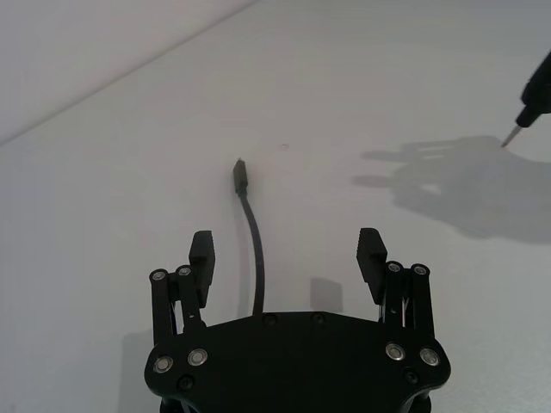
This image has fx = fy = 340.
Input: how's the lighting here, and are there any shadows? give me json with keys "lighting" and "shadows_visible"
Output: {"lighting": "dim and soft", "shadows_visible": true}
Input: Relative to the camera, is point (541, 141) nearer than point (309, 301)?
Output: no
Input: I need to know if point (17, 55) is closer than 6 inches to the camera.
Output: no
Input: Checking: how far is the white table at (104, 190) from my camera right now in inches?
Output: Estimated at 11.2 inches.
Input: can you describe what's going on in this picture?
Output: a black two-fingered gripper is open over a plain pale surface, with a dark cable running out from under it. a dark tool with a thin pointed tip pokes in from the right, and a soft shadow falls on the surface near it.
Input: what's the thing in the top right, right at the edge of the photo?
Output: it's part of a dark tool with a thin, pointed metal tip.
